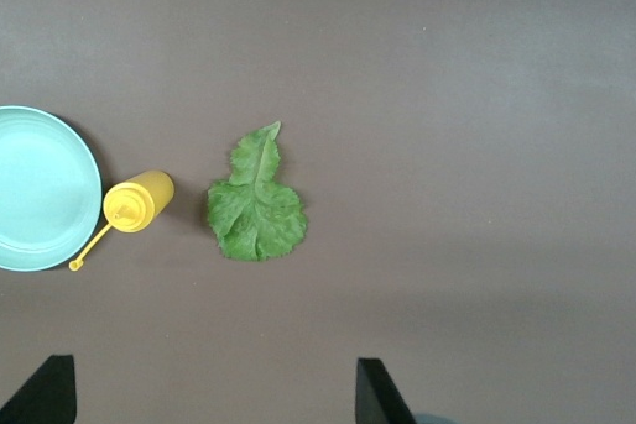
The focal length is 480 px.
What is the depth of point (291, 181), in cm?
58.2
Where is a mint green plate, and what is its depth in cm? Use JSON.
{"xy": [19, 192], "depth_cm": 58.4}
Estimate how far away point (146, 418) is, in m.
0.635
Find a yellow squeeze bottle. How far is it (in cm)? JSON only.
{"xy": [137, 199], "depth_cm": 43.4}
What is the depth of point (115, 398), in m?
0.632
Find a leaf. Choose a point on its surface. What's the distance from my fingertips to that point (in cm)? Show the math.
Where the fingertips would meet: at (220, 369), depth ≈ 16.4 cm
Leaf: at (255, 214), depth ≈ 57.5 cm
Ahead = object depth - fingertip depth = 57.5 - 16.4 = 41.1 cm
Right of the fingertips ≈ 1.5 cm
Down from the fingertips ≈ -3.6 cm
Straight-line distance = √(ahead² + right² + down²) = √(41.1² + 1.5² + (-3.6)²) = 41.3 cm
